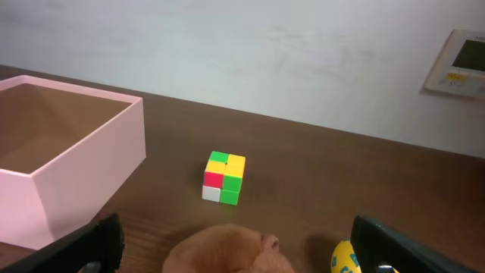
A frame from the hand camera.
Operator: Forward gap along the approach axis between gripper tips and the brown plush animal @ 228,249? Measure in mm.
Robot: 81
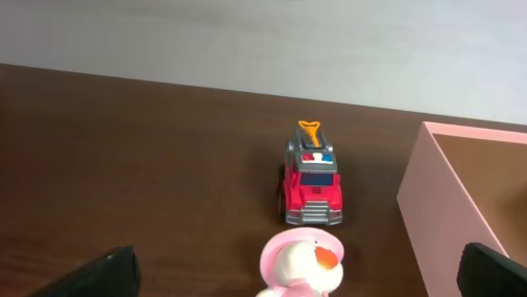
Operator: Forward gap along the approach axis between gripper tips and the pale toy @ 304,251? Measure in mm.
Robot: 120
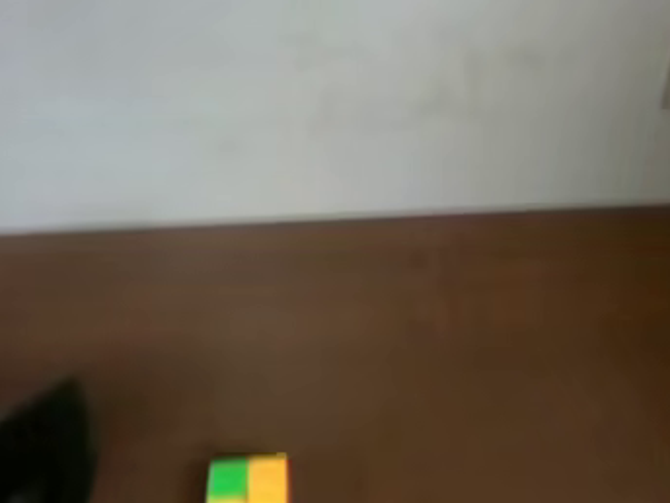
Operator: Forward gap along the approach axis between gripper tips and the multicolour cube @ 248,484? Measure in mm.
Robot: 211
